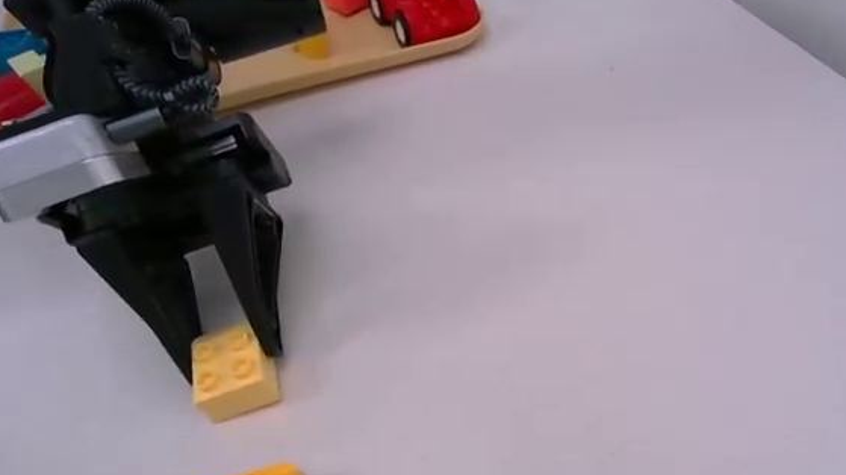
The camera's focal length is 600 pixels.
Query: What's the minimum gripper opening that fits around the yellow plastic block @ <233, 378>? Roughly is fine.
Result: 3 centimetres
